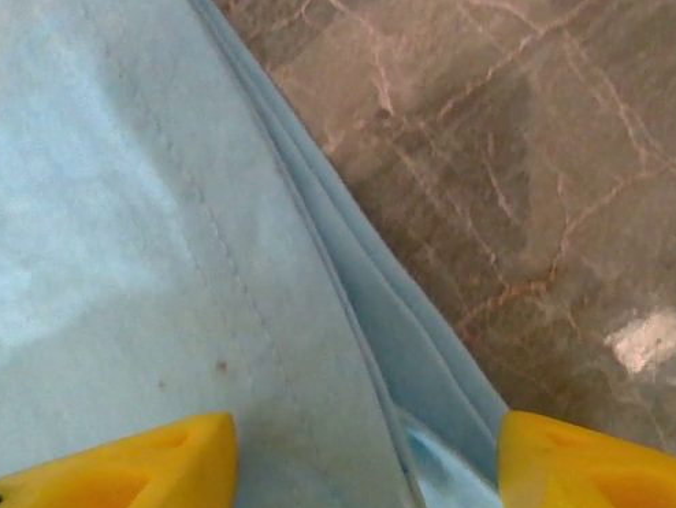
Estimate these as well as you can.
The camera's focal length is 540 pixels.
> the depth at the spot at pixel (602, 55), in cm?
It's 8.5 centimetres away.
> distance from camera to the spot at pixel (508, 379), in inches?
Roughly 3.9 inches from the viewpoint.
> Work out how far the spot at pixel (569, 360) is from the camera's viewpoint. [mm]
It's roughly 97 millimetres from the lens.
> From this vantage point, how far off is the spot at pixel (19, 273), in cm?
Its depth is about 11.2 centimetres.
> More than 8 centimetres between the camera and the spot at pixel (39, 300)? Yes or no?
Yes.
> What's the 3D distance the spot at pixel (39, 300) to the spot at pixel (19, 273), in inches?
Roughly 0.3 inches in a straight line.
